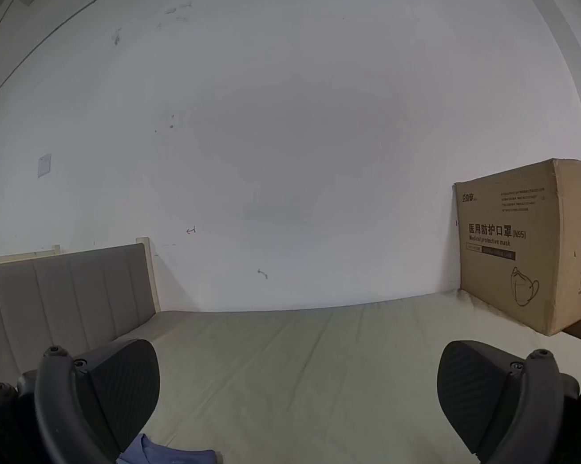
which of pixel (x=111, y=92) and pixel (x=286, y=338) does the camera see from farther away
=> pixel (x=111, y=92)
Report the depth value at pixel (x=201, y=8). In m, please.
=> about 1.085m
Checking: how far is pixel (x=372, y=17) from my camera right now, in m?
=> about 0.983m
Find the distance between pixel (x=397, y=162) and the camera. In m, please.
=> about 1.032m
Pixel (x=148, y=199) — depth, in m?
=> about 1.171m
